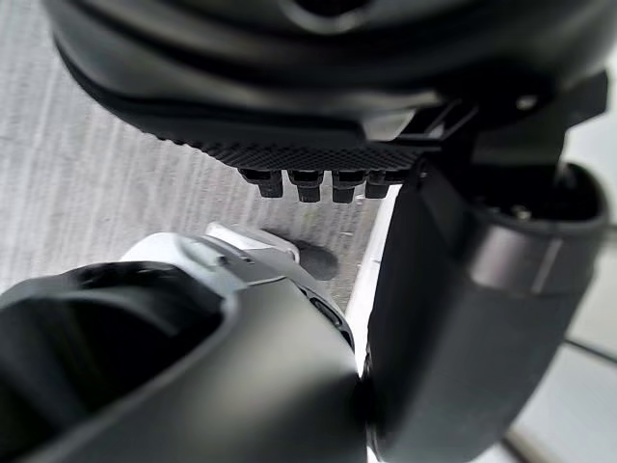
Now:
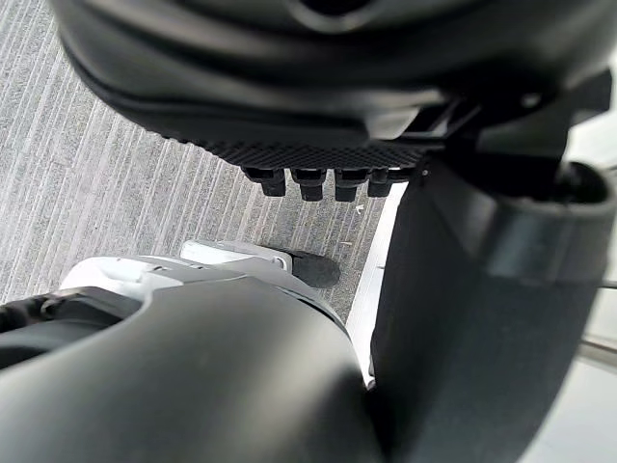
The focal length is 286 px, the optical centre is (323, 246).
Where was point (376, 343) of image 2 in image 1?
on the gripper
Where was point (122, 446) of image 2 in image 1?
out of view
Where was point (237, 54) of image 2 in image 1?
on the gripper
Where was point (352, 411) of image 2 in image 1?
on the gripper
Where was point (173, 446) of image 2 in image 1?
out of view
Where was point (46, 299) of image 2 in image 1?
on the gripper
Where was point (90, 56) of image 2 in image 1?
on the gripper
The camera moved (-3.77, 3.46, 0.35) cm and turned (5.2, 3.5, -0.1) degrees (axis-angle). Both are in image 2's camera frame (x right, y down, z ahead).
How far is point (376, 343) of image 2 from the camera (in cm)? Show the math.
Same point in image 1: it moves with the camera, so can't triangulate
Estimated depth: about 7.5 cm
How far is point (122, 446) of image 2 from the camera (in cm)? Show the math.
Same point in image 1: out of view, so can't triangulate
Estimated depth: about 4.6 cm
